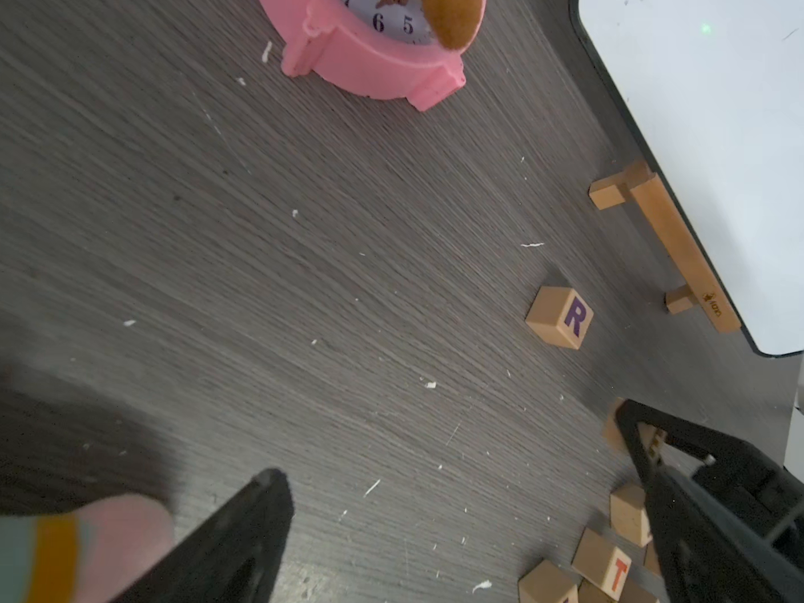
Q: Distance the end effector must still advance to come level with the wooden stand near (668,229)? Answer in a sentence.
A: The wooden stand near (668,229) lies ahead of the gripper tips, along the gripper axis, by 8 inches.
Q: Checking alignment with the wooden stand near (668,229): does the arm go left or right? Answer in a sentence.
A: With the gripper as reference, the wooden stand near (668,229) sits to the right.
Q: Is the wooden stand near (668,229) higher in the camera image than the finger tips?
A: Yes.
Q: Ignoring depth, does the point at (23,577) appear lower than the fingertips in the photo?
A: Yes.
